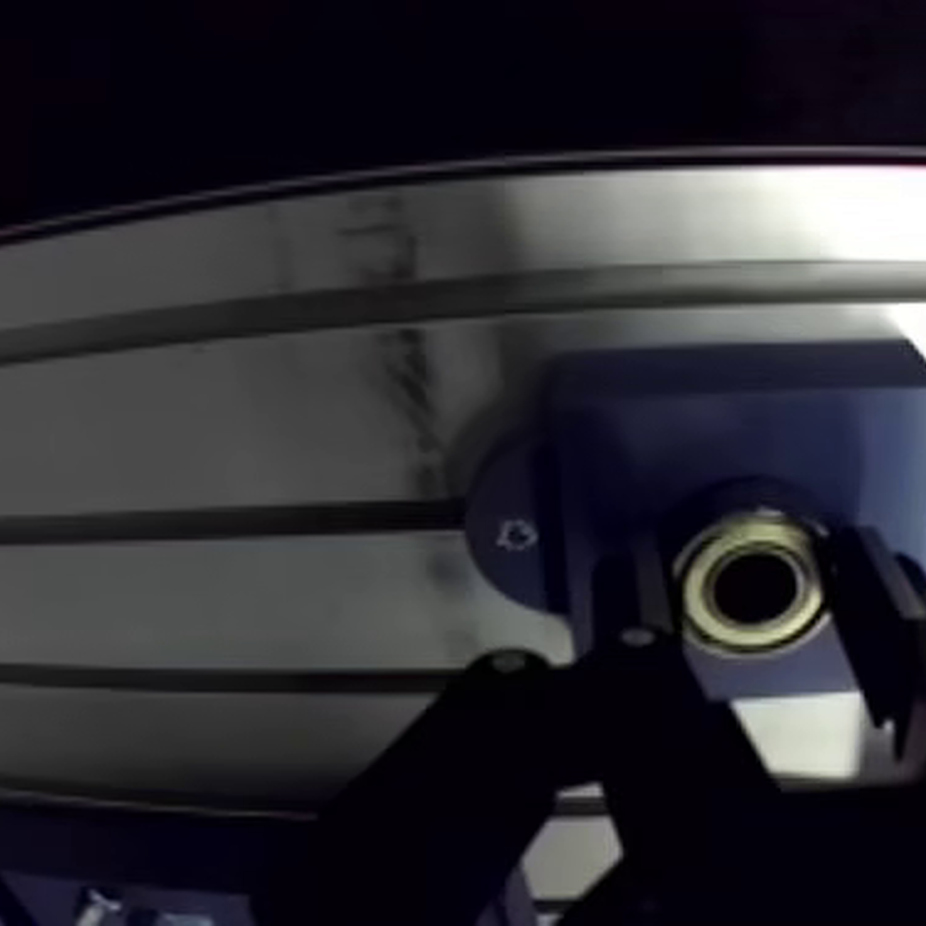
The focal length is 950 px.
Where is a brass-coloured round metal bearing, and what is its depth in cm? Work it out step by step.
Position in the image: (747, 567)
Edge pixels: (683, 598), (816, 570)
Size in the image = √((816 - 683)² + (598 - 570)²) = 136 px
Real size ≈ 2.6 cm
Distance = focal length × real size / size in the image = 950 × 2.6 / 136 = 18.2 cm
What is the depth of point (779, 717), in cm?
24.1
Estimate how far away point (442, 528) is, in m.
0.214
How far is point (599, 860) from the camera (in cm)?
27.0
